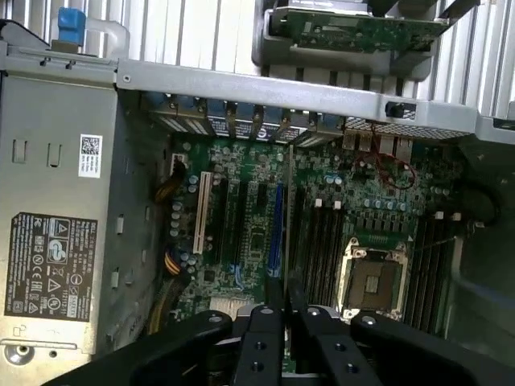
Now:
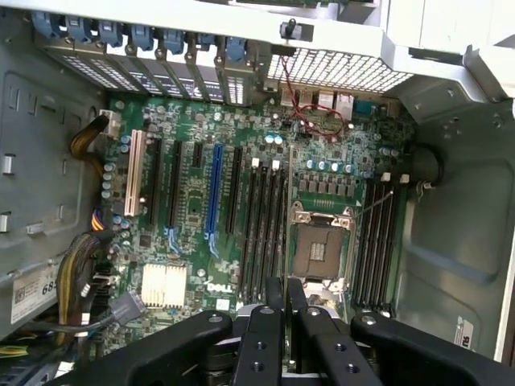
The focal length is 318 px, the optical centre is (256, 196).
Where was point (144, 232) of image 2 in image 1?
[208, 268]
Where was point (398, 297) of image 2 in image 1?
[447, 327]
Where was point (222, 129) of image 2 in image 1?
[284, 170]
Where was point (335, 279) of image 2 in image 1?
[388, 310]
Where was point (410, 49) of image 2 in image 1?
[495, 120]
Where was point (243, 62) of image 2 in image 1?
[334, 126]
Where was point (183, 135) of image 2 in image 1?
[247, 175]
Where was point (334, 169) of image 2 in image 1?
[389, 207]
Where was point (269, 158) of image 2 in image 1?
[328, 196]
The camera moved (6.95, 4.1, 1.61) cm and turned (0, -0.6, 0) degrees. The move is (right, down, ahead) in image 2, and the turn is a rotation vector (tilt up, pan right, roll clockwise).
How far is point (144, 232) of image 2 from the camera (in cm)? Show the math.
Match in image 1: (208, 268)
Lens distortion: small
Without the rotation = (208, 268) rotated by (0, 0.6, 0) degrees = (211, 268)
Disparity in x = 211 - 144 = 67 px
Pixels from centre = 211 - 256 = -45 px
Depth = (focal length * move right - pixels from centre * move ahead) / disparity = (318 * 6.95 - (-45) * 1.61) / 67 = (2210.1 - (-72.45)) / 67 = 2282.55 / 67 = 34.1 cm
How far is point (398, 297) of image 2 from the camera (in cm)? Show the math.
Match in image 1: (447, 327)
Lens distortion: small
Without the rotation = (447, 327) rotated by (0, 0.6, 0) degrees = (452, 328)
Disparity in x = 452 - 398 = 54 px
Pixels from centre = 452 - 256 = 196 px
Depth = (focal length * move right - pixels from centre * move ahead) / disparity = (318 * 6.95 - 196 * 1.61) / 54 = (2210.1 - 315.56) / 54 = 1894.54 / 54 = 35.1 cm
